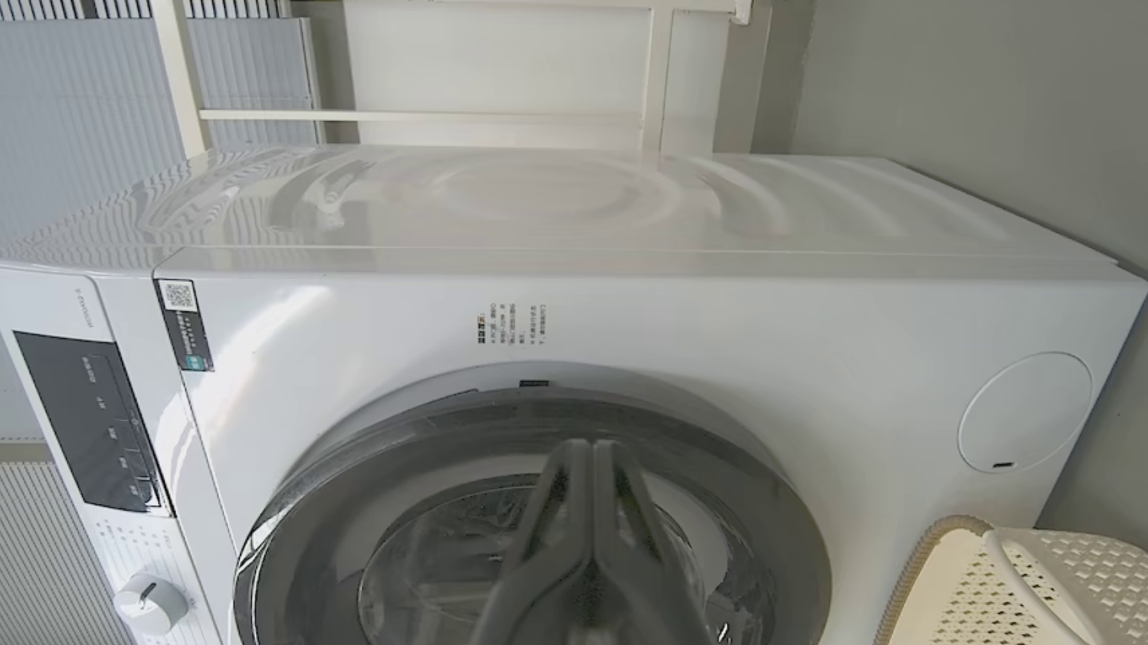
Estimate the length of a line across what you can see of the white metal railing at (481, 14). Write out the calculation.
Physical size ~ 84.3 cm
Edge pixels: (153, 14), (749, 14)
Size in the image = 749 - 153 = 596 px
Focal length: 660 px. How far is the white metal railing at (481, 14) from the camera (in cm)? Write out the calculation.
Distance = focal length * physical size / size in the image = 660 * 84.3 / 596 = 93.4 cm
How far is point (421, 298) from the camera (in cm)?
41.1
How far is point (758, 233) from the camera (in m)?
0.475
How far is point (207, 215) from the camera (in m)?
0.496
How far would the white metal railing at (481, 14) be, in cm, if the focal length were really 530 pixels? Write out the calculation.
Distance = focal length * physical size / size in the image = 530 * 84.3 / 596 = 75.0 cm
